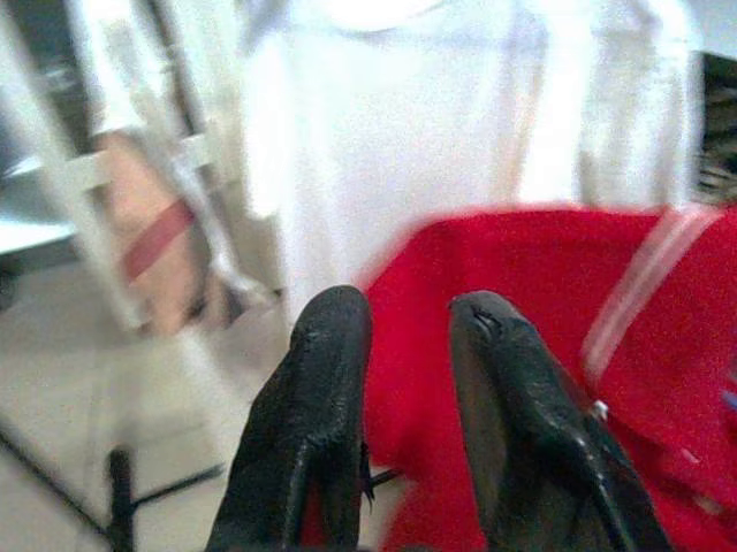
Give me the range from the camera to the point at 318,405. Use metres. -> 0.063 metres
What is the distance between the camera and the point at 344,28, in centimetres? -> 44.1 centimetres
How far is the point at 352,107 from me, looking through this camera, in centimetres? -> 48.8 centimetres
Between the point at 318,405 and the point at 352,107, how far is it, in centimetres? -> 46.7 centimetres
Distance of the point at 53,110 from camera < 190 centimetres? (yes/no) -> yes
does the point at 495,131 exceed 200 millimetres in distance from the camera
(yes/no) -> yes
